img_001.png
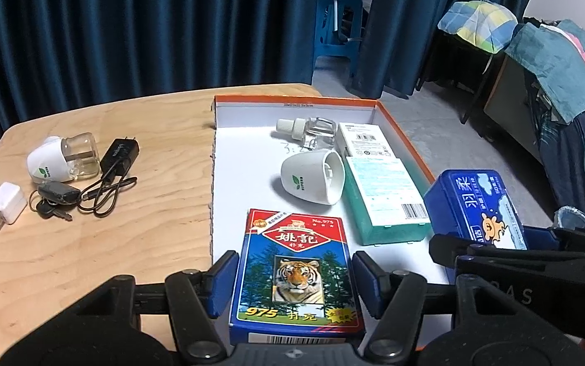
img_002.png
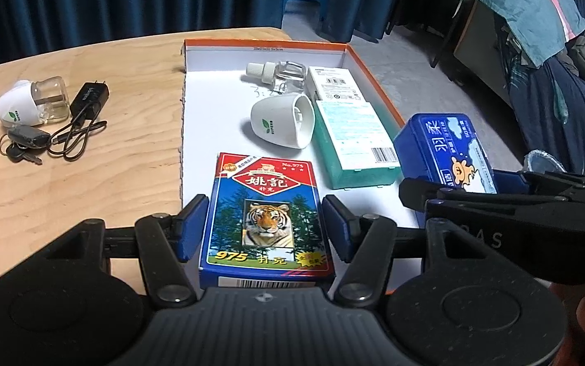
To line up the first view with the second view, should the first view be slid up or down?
up
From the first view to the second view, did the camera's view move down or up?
down
